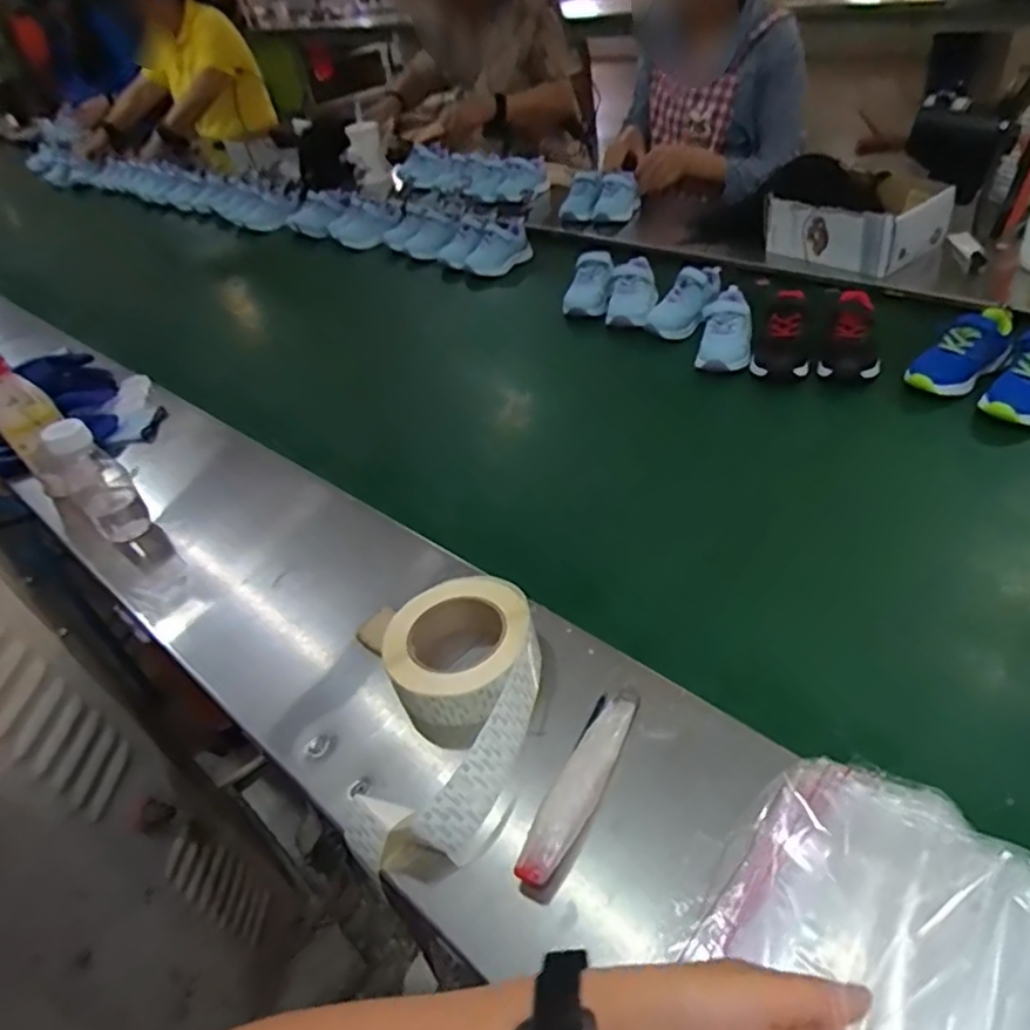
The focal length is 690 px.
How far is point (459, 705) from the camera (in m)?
0.510
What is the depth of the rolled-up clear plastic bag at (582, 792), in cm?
49.7
